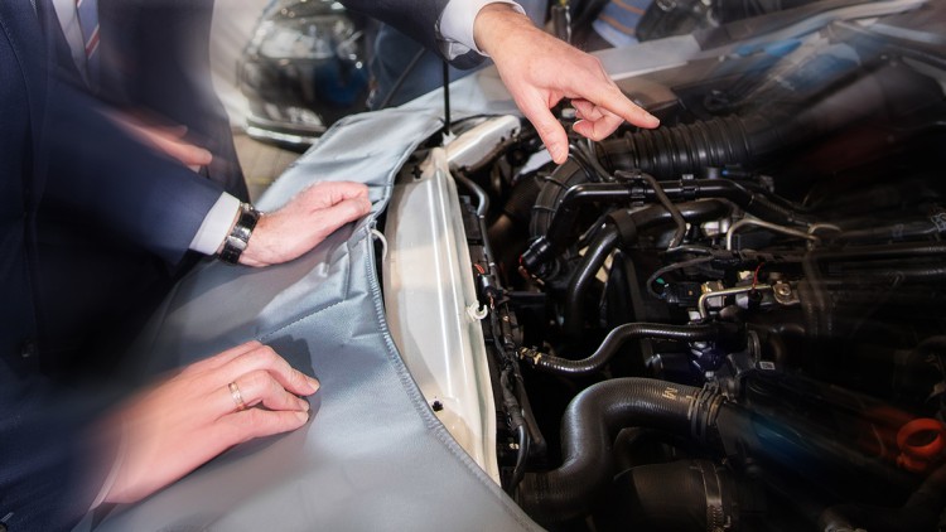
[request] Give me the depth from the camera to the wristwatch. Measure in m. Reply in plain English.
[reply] Estimated at 0.770 m.
